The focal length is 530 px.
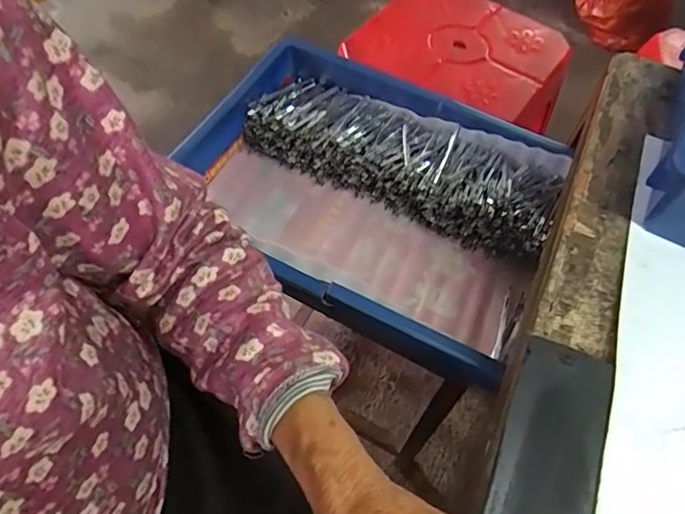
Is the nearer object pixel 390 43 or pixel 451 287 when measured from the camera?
pixel 451 287

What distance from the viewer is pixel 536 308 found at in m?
0.36

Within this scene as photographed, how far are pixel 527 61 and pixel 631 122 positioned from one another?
0.38 m

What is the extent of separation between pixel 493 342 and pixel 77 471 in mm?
380

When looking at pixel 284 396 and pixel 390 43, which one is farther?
pixel 390 43

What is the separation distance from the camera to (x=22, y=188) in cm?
21.8

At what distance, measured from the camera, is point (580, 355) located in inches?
12.90

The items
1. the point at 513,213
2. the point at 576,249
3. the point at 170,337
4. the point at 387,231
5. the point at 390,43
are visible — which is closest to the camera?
the point at 170,337

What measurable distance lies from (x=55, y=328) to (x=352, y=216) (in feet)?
1.35

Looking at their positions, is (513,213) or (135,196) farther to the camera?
(513,213)

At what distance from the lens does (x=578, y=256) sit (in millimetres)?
381

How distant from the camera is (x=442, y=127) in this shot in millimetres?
641

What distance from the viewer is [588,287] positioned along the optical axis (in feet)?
1.20

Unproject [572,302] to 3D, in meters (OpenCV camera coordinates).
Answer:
(0.158, 0.031, 0.360)

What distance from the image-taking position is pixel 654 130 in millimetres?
455

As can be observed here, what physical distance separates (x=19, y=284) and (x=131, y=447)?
4.54 inches

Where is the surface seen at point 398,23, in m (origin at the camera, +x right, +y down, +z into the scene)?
(0.087, -0.362, 0.824)

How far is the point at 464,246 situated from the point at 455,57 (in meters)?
0.39

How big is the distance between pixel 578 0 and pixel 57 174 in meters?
1.95

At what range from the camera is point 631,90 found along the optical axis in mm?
491

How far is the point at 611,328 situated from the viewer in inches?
13.83

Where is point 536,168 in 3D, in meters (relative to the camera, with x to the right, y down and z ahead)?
(0.219, -0.099, 0.592)

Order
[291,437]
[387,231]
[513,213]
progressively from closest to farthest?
[291,437]
[513,213]
[387,231]
